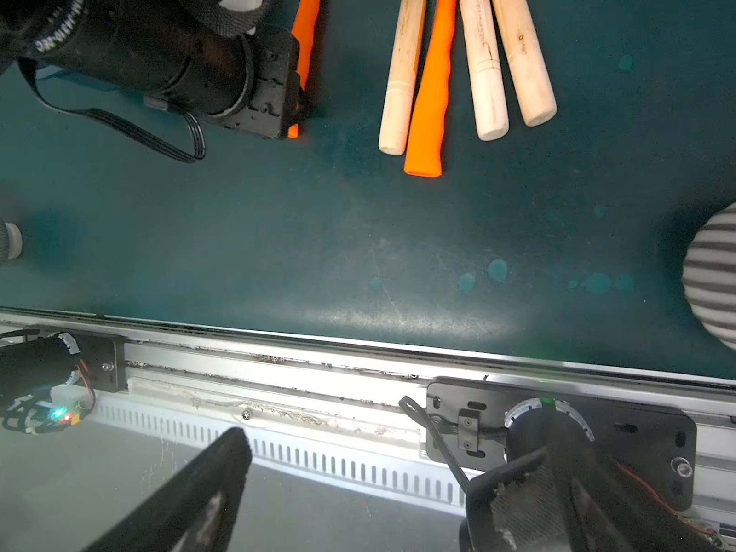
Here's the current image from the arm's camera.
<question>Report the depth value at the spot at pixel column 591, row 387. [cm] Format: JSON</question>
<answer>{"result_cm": 23.3}</answer>
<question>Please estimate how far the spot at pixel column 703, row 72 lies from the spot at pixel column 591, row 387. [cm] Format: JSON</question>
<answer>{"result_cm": 22.2}</answer>
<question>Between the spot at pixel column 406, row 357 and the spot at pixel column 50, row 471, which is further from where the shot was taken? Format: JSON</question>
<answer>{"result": "spot at pixel column 50, row 471"}</answer>
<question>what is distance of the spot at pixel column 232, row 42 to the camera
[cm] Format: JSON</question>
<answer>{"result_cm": 19.0}</answer>
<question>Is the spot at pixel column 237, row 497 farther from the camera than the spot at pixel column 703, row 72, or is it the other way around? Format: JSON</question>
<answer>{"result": "spot at pixel column 703, row 72"}</answer>
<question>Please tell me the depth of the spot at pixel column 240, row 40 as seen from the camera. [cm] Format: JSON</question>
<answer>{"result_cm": 19.6}</answer>
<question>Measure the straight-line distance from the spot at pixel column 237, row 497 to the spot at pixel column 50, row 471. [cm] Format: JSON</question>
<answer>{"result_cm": 63.2}</answer>
